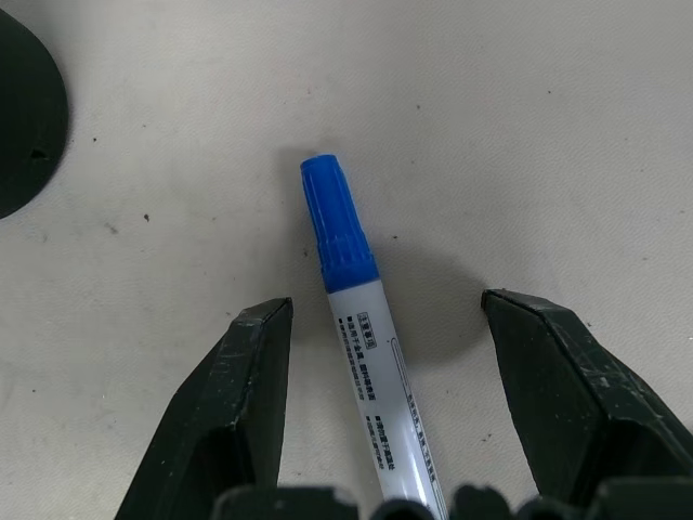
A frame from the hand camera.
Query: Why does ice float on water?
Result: Ice is less dense than liquid water because water expands when it freezes.
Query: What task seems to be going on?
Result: Picking up a marker
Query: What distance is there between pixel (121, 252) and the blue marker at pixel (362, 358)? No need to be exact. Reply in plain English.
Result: Close to 0.07 meters.
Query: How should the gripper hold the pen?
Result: Grip gently around the middle of its barrel
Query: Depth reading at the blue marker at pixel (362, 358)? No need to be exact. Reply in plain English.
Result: Approximately 0.10 meters.
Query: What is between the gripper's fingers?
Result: A marker with a white barrel and a blue cap lies between the gripper's fingers.
